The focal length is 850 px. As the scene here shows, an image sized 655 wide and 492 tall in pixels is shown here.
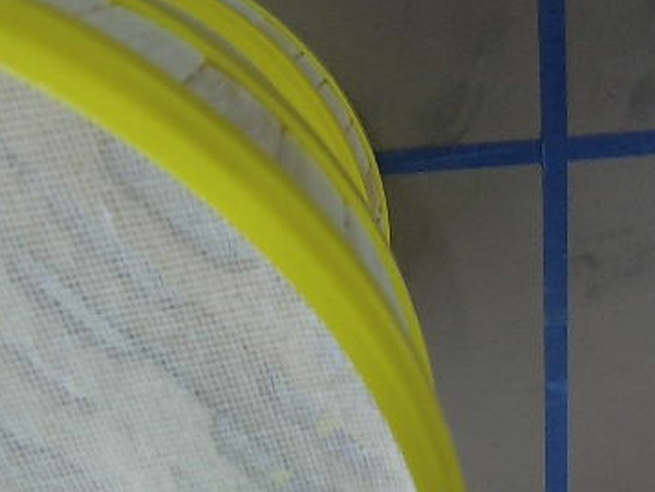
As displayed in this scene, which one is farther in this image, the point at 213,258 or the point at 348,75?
the point at 348,75

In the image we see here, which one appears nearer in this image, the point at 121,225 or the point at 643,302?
the point at 121,225

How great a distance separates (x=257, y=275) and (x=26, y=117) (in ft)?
0.203

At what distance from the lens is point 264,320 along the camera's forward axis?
0.197 meters

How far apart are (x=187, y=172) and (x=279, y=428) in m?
0.099

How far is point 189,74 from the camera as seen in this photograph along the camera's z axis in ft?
0.417

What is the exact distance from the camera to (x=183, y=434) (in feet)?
0.708

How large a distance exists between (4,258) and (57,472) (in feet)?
0.190

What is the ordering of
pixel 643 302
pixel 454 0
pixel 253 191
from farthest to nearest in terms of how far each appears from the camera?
pixel 643 302, pixel 454 0, pixel 253 191

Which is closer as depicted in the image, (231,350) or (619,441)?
(231,350)

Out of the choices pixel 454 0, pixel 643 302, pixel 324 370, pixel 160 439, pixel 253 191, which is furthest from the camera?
pixel 643 302

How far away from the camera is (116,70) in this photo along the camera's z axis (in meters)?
0.114

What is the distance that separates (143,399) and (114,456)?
19 mm

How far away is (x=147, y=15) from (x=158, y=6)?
0.038 feet

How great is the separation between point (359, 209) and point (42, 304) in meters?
0.096

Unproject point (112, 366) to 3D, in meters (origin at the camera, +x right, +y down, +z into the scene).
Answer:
(-0.054, 0.030, 0.217)

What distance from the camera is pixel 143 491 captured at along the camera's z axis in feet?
0.730

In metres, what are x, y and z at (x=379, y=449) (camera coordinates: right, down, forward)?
(0.012, 0.047, 0.193)

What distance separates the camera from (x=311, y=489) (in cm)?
20.6

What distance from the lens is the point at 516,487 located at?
1.231 ft

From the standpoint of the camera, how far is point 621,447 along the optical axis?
1.196ft

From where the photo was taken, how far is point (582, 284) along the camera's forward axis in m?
0.344

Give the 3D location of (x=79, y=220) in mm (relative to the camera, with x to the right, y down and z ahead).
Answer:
(-58, -6, 205)
